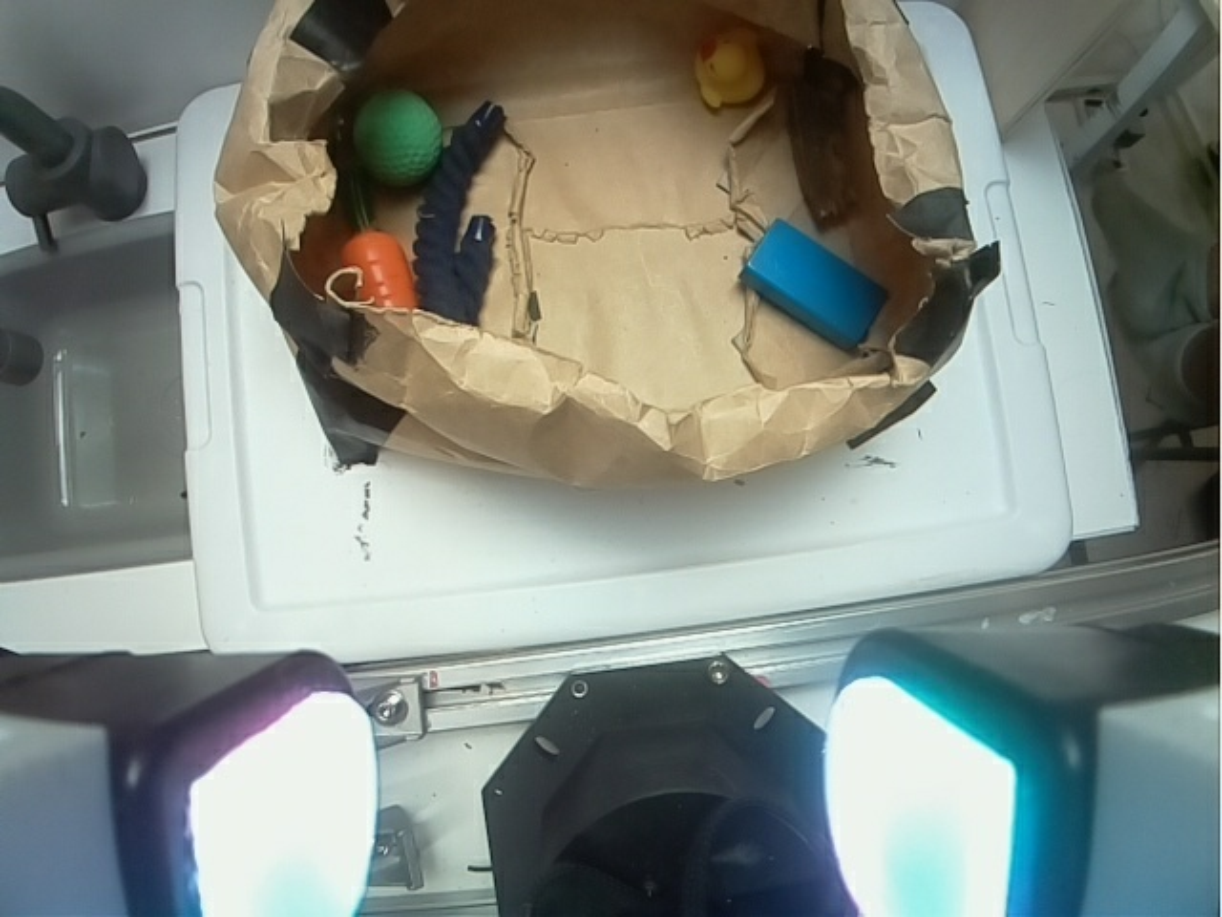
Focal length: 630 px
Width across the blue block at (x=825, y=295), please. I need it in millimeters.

Approximately 33 millimeters.

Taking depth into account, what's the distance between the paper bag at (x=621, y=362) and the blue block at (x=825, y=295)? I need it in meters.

Approximately 0.096 meters.

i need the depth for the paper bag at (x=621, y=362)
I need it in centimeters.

Approximately 30.0 centimeters.

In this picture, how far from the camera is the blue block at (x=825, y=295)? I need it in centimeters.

Approximately 27.7 centimeters.

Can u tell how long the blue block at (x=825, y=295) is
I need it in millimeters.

Approximately 61 millimeters.

